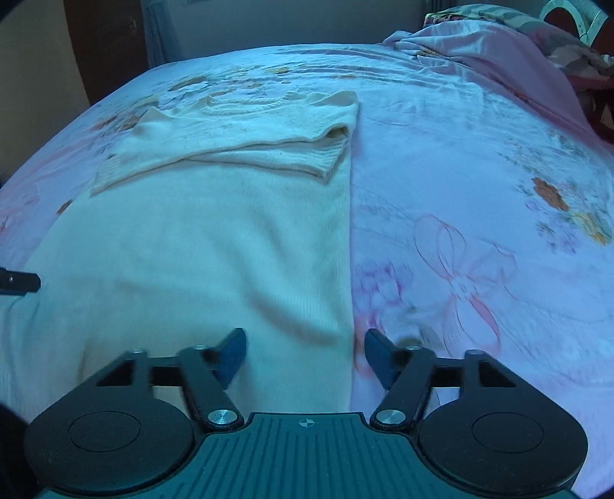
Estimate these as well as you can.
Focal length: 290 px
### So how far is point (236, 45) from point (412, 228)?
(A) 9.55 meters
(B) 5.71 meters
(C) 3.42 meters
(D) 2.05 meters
(D)

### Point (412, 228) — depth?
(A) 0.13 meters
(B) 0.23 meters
(B)

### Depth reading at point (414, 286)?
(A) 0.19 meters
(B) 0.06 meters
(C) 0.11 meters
(A)

